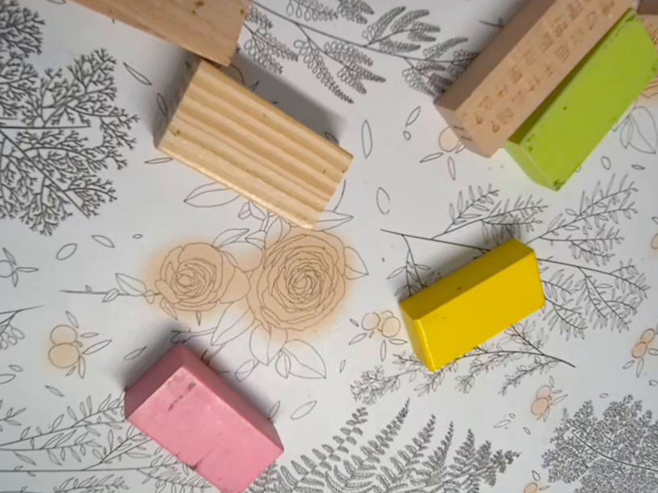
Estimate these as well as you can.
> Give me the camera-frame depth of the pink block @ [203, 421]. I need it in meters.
0.201
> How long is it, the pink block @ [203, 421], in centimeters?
6.3
